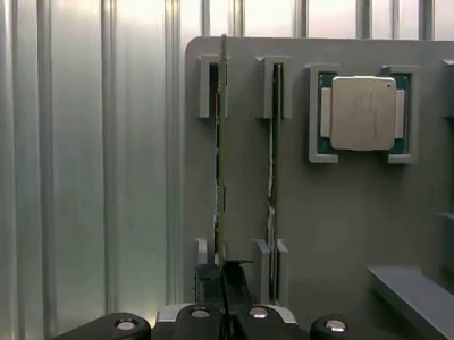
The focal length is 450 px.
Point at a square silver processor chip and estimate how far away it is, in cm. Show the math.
Pixel: (363, 100)
Edge pixels: (363, 76), (363, 150)
Size in the image = 150 - 76 = 74 px
Physical size: about 4.3 cm
Depth = focal length * physical size / size in the image = 450 * 4.3 / 74 = 26.1 cm
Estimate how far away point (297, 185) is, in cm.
27.4
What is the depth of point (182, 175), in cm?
27.9
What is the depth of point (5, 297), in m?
0.282
